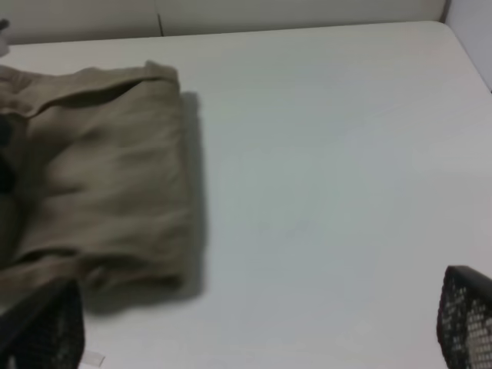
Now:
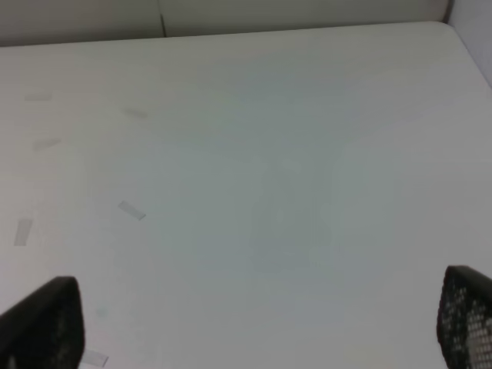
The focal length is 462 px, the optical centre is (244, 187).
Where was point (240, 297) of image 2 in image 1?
[238, 297]
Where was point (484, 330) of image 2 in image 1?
on the gripper
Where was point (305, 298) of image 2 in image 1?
[303, 298]
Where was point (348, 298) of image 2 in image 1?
[346, 298]
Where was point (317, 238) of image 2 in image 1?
[315, 238]
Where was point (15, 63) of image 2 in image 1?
[12, 62]
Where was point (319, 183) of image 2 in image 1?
[317, 182]
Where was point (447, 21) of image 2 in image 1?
[444, 21]
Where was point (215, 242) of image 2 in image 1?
[213, 242]
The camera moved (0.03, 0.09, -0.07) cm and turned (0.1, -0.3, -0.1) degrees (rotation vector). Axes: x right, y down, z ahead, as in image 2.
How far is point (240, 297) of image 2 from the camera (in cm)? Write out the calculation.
Match in image 1: (238, 297)
Lens distortion: small
With the camera's turn undone = (238, 297) rotated by (-0.1, 0.3, 0.1) degrees = (240, 298)
Parallax in y = 298 - 297 = 1 px, too small to triangulate
Estimated depth ≈ 39.7 cm
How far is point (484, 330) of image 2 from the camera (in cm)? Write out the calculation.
Match in image 1: it moves with the camera, so can't triangulate
Estimated depth ≈ 10.1 cm
